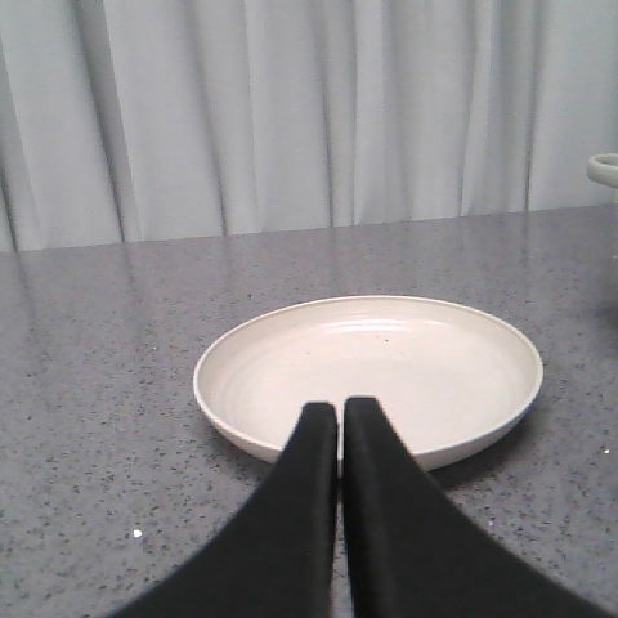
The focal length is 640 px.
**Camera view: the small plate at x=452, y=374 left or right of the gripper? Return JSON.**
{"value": "right"}

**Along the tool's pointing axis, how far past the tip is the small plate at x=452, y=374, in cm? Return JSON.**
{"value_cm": 24.1}

